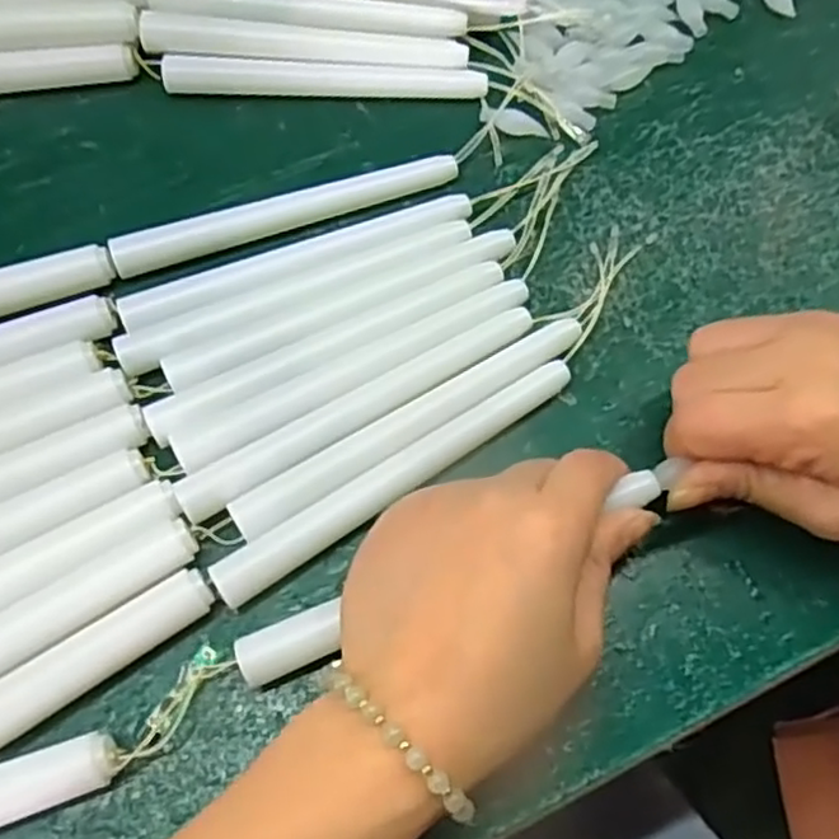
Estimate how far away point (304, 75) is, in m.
0.372
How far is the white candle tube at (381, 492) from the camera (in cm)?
30.0
